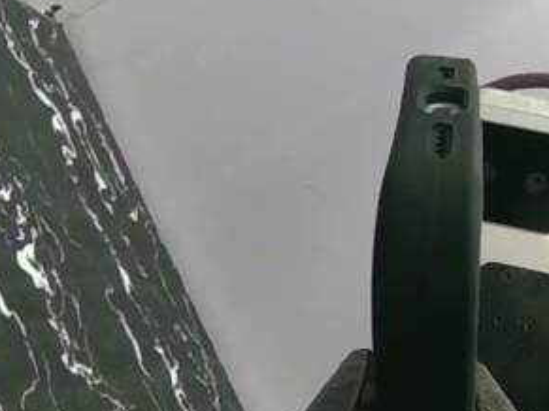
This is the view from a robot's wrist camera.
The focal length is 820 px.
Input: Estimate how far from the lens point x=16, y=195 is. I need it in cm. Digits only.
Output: 66.9
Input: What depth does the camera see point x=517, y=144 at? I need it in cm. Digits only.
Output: 26.1
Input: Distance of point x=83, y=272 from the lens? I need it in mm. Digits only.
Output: 698
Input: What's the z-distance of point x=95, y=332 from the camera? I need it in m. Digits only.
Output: 0.663
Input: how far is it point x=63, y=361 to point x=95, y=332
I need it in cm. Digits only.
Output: 5.8
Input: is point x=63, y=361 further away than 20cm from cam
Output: yes
